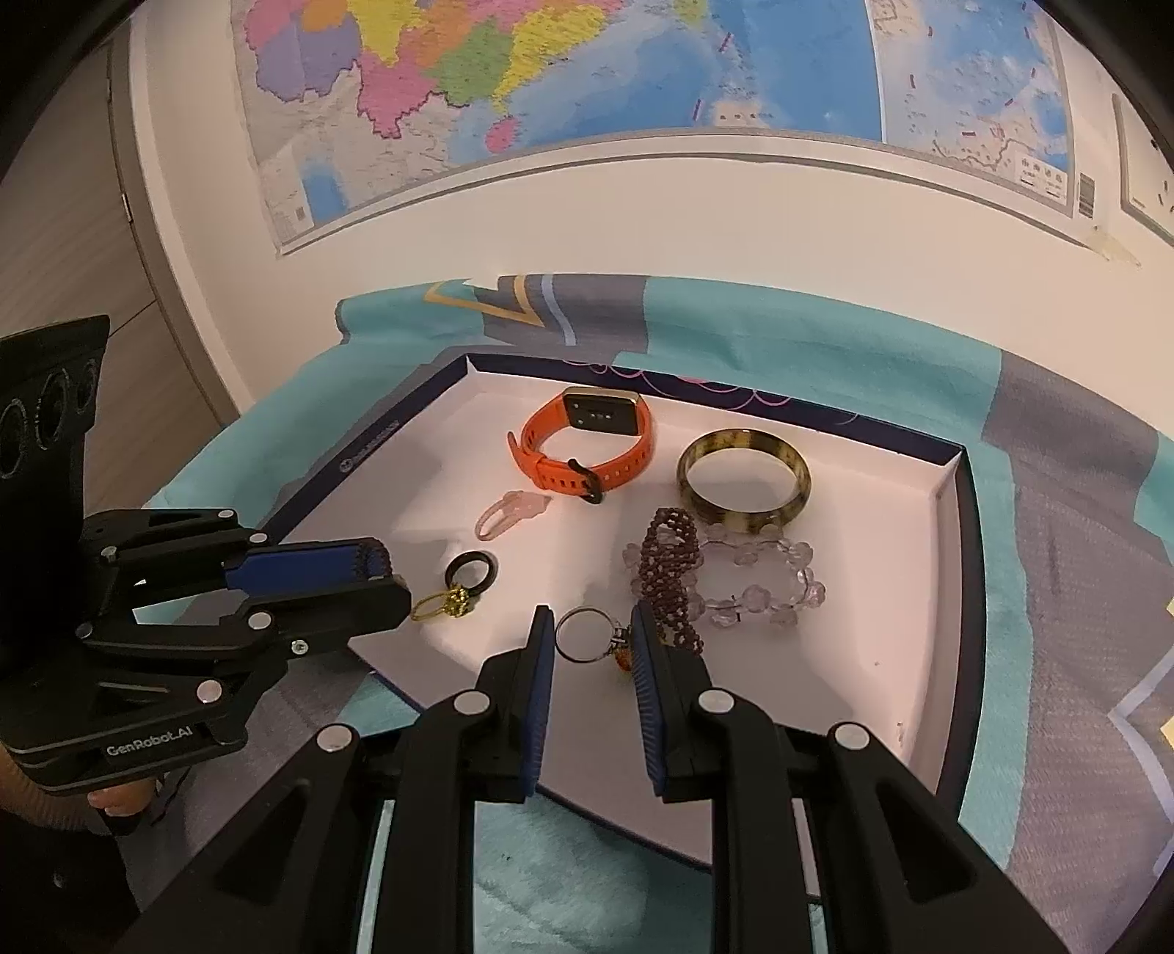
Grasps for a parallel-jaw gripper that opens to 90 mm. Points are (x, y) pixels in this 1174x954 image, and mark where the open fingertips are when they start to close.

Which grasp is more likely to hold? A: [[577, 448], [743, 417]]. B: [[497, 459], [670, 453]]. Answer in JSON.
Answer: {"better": "B", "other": "blocked"}

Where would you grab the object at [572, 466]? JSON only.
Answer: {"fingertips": [[498, 467], [666, 427]]}

